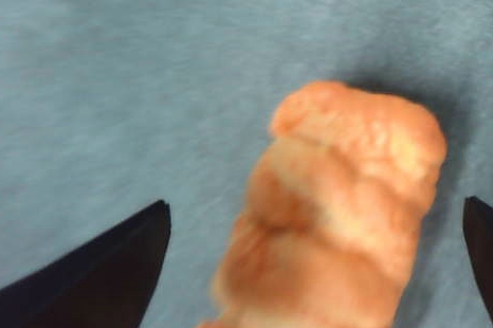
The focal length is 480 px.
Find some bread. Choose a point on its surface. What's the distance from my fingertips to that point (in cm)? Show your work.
Where the fingertips would meet: pixel (319, 214), depth ≈ 12.3 cm
Bread: pixel (313, 273), depth ≈ 12.7 cm
Forward = object depth − fingertip depth = 12.7 − 12.3 = 0.4 cm
Right of the fingertips ≈ -0.2 cm
Down from the fingertips ≈ 1.7 cm
Total distance = √(forward² + right² + down²) = √(0.4² + (-0.2)² + 1.7²) = 1.8 cm
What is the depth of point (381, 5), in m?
0.184
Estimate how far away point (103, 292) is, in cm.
9.1
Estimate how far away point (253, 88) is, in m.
0.186
